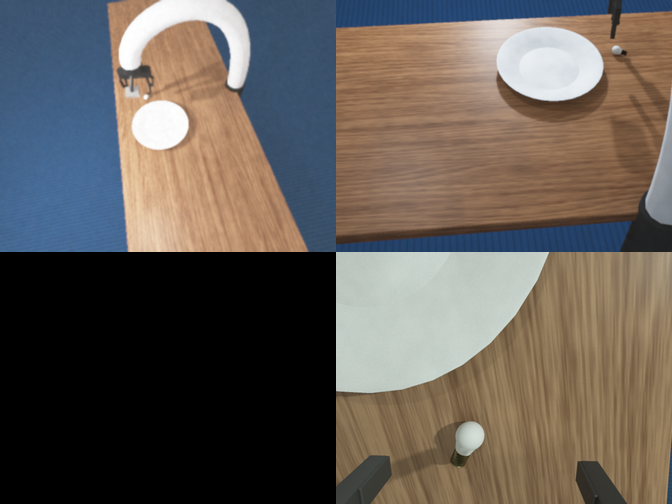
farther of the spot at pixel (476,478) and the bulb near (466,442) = the spot at pixel (476,478)
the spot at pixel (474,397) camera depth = 164 mm
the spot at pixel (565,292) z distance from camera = 140 mm
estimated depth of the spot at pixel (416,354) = 138 mm
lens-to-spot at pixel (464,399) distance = 165 mm
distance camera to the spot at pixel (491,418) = 168 mm
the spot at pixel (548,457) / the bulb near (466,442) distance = 66 mm
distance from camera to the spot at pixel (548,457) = 176 mm
